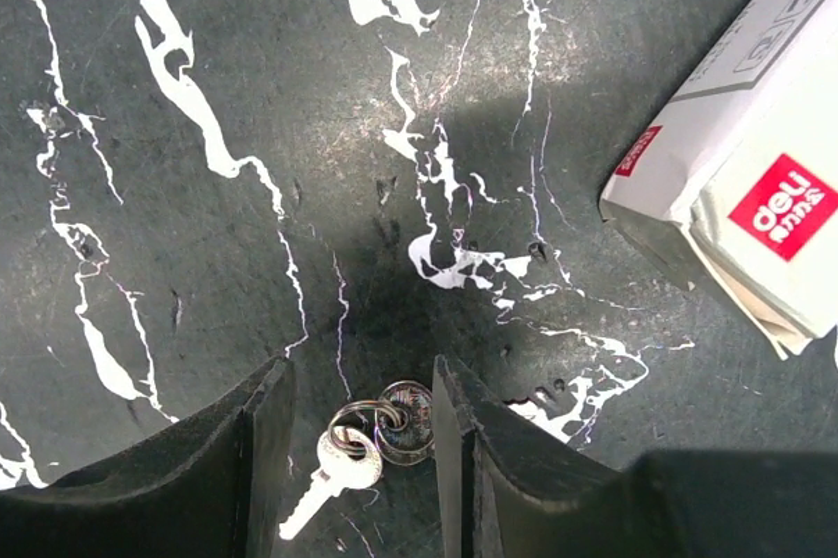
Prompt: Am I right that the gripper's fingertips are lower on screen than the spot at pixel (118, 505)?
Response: no

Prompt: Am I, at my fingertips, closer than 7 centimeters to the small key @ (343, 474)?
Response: yes

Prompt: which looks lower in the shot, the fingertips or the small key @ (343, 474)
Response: the small key @ (343, 474)

